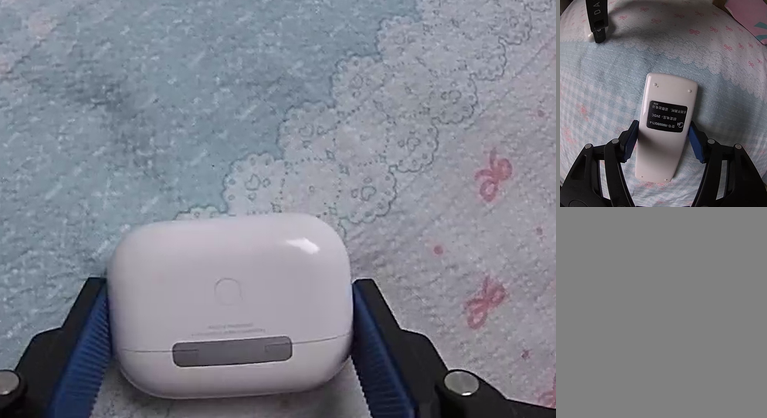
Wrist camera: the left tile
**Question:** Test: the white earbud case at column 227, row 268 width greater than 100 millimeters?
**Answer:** no

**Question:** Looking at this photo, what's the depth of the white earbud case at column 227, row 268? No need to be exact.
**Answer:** About 4 inches from the camera.

